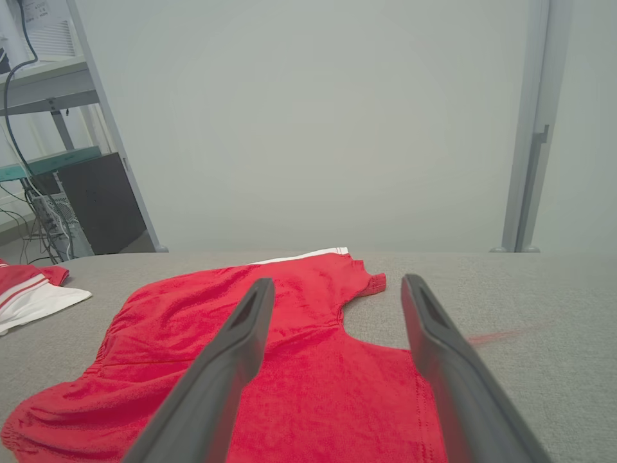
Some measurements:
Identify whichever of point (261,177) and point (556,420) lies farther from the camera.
point (261,177)

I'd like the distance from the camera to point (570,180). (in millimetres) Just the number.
594

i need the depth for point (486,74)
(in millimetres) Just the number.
581

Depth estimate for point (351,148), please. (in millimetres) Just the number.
709

